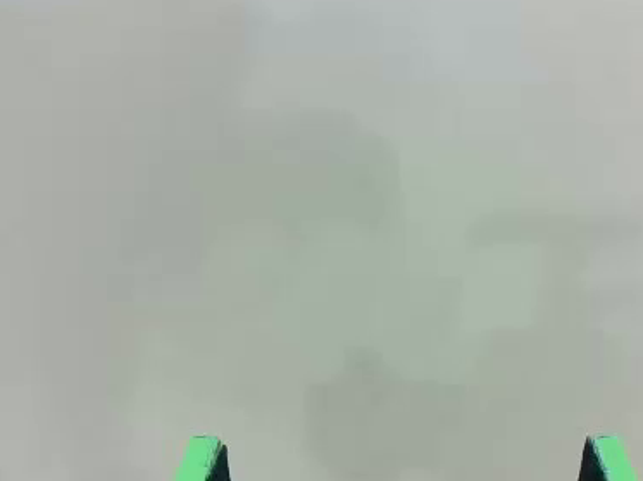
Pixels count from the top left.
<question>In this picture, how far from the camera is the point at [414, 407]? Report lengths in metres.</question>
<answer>From the lens, the point at [414, 407] is about 0.26 metres away.</answer>
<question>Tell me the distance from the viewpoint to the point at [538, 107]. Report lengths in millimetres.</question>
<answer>The distance between the lens and the point at [538, 107] is 287 millimetres.</answer>
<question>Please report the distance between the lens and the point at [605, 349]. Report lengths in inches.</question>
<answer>The point at [605, 349] lies at roughly 10 inches from the camera.</answer>
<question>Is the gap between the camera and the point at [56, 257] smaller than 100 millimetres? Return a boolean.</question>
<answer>False</answer>
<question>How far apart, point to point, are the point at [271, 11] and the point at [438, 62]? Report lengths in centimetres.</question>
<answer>Going straight from the point at [271, 11] to the point at [438, 62] covers 8 centimetres.</answer>
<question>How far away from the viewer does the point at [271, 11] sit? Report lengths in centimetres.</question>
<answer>From the lens, the point at [271, 11] is about 28 centimetres away.</answer>
